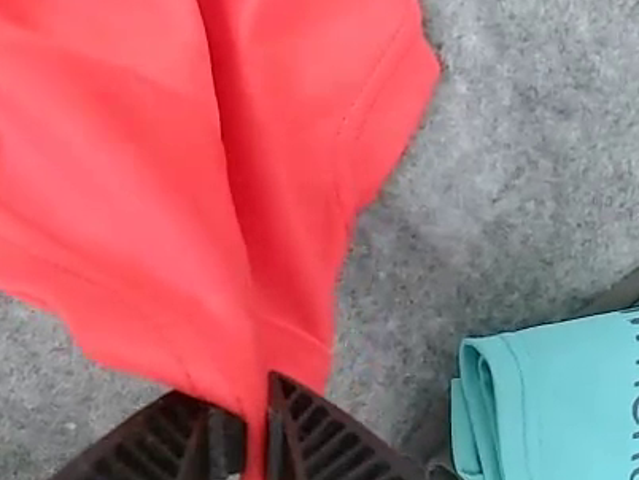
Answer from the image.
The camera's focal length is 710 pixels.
What's the distance to the point at 569,313 from the camera position?
Its depth is about 0.293 m.
Report the depth value at the point at 445,310.
The point at 445,310 sits about 0.279 m away.
Work out how far the point at 431,245 is from the camera's viewpoint.
Close to 0.274 m.
What's the distance to the point at 553,336 from the camera position?
The camera is 0.251 m from the point at 553,336.
Camera distance of the point at 569,134?
The point at 569,134 sits about 0.283 m away.
The point at 431,245 to the point at 445,310, how far?
I get 0.027 m.
